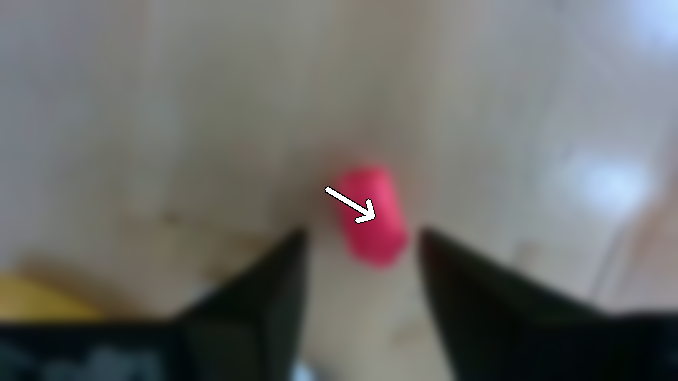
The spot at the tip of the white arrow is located 1.2 cm from the end effector's fingertips.
